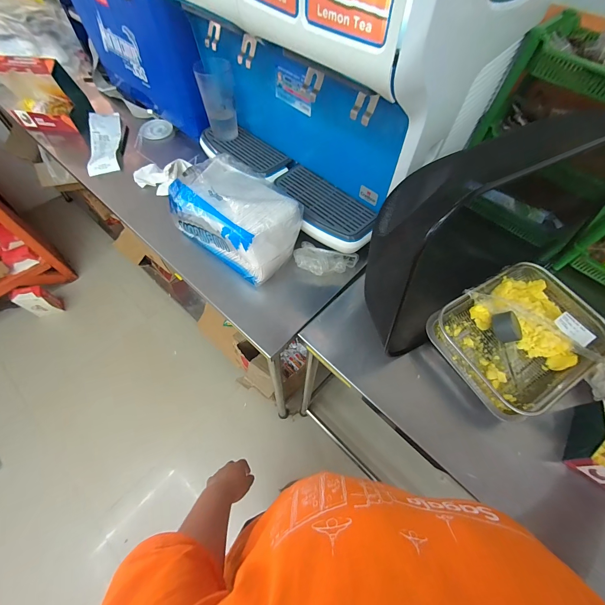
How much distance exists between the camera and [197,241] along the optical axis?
0.685 metres

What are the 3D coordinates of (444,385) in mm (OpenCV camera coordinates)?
(272, 158, 569)

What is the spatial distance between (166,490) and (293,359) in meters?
0.814

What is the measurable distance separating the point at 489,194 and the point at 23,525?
1.970 meters

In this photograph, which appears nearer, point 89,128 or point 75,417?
point 89,128

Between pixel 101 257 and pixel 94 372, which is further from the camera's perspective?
pixel 101 257

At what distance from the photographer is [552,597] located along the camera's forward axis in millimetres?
199

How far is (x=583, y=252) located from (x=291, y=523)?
2.526 feet

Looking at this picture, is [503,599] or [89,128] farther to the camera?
[89,128]

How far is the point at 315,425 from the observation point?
1284 mm

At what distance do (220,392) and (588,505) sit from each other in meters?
1.287

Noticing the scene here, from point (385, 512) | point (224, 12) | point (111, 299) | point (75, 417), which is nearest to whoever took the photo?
point (385, 512)

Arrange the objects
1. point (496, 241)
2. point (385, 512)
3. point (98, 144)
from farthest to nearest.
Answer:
1. point (98, 144)
2. point (496, 241)
3. point (385, 512)

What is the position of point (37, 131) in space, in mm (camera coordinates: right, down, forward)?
(-810, -524, 908)

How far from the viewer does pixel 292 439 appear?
1298 mm

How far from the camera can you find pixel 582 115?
0.550 metres

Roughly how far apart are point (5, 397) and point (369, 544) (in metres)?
1.828

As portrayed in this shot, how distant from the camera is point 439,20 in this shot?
0.976 ft

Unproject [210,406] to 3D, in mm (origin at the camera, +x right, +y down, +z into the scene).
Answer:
(-436, 494, 1412)

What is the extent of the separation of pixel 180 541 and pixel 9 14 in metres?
1.764

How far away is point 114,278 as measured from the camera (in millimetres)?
1617

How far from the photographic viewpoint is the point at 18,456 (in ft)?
4.111

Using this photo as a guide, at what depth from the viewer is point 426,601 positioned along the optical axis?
184 millimetres
